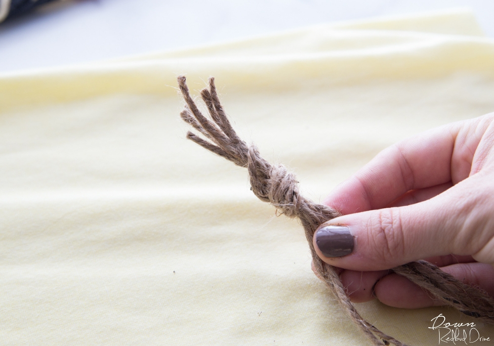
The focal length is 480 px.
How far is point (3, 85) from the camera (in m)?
0.238
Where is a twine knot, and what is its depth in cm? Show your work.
Position in the image: (273, 184)
Edge pixels: (247, 152), (299, 213)
Span in pixels = √((299 − 247)² + (213 − 152)²) = 80 px
True span ≈ 2.8 cm
Distance from the camera = focal length × true span ÷ span in pixels = 480 × 2.8 ÷ 80 = 16.8 cm
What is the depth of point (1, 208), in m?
0.203
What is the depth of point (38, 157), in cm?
22.1
